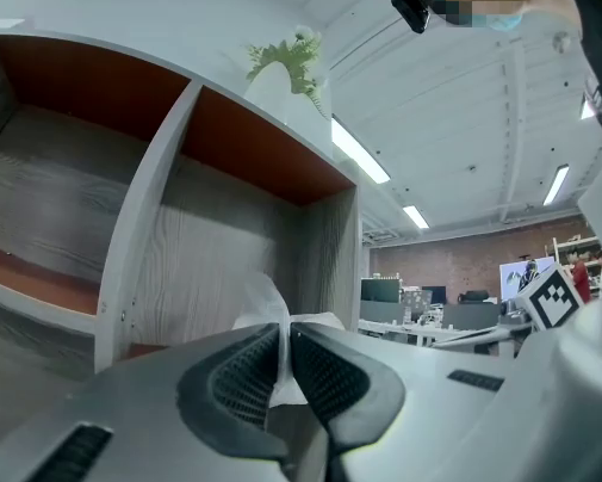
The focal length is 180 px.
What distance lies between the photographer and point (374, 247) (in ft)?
16.78

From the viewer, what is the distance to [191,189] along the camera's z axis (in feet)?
0.72

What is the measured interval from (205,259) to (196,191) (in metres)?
0.10

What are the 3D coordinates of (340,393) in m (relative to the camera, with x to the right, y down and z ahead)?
(0.018, 0.065, 0.064)

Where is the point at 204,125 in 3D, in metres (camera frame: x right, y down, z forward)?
(-0.108, -0.132, 0.166)

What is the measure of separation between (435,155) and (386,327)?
226.5 cm

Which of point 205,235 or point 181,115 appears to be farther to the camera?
point 205,235

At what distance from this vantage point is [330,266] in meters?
0.27

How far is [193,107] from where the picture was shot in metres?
0.13

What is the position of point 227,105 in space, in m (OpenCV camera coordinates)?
(-0.071, -0.136, 0.144)

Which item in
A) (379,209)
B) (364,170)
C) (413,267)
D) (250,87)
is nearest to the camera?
(250,87)

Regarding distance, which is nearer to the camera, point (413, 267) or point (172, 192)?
point (172, 192)

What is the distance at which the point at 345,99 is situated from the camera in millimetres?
1508

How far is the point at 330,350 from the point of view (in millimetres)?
74

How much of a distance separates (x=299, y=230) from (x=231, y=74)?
376mm

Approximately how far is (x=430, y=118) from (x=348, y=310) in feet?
7.63

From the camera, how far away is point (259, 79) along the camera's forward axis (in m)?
0.22

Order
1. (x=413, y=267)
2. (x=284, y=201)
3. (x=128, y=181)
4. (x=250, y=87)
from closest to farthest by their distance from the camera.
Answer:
(x=128, y=181)
(x=250, y=87)
(x=284, y=201)
(x=413, y=267)

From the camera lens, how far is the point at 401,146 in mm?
1989

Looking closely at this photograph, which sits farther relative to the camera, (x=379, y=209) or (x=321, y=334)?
(x=379, y=209)

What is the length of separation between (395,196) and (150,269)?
11.899 ft

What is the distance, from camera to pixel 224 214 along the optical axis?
25.2 cm

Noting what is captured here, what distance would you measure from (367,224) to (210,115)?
14.200ft
